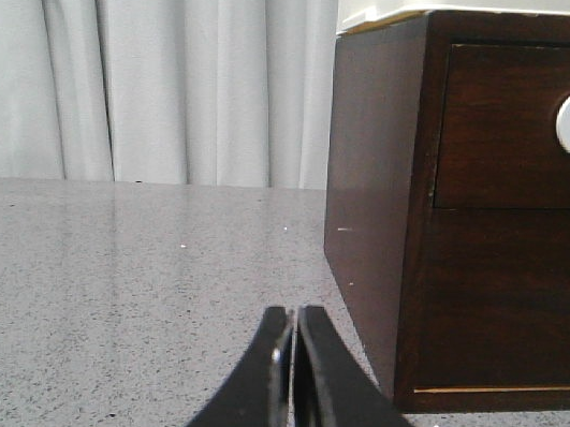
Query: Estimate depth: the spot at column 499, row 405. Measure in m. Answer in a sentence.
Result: The distance between the lens and the spot at column 499, row 405 is 0.299 m.
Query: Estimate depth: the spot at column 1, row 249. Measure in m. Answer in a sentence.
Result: The distance between the lens and the spot at column 1, row 249 is 0.511 m.
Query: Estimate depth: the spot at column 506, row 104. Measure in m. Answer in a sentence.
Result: The distance between the lens and the spot at column 506, row 104 is 0.254 m.
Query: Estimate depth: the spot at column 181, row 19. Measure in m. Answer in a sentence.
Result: The distance between the lens and the spot at column 181, row 19 is 0.706 m.
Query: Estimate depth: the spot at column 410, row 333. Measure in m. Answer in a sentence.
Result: The distance between the lens and the spot at column 410, row 333 is 0.283 m.
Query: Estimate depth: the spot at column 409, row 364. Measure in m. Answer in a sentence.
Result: The distance between the lens and the spot at column 409, row 364 is 0.289 m.
